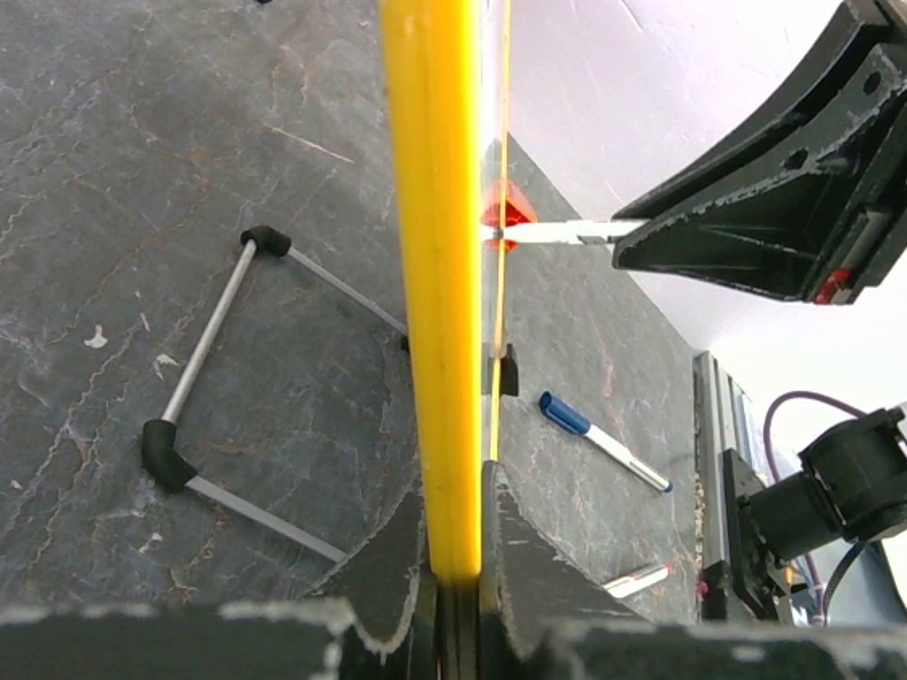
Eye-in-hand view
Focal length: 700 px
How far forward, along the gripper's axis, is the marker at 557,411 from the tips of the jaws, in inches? 7.9 inches
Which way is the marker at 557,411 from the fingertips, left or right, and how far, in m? 0.059 metres right
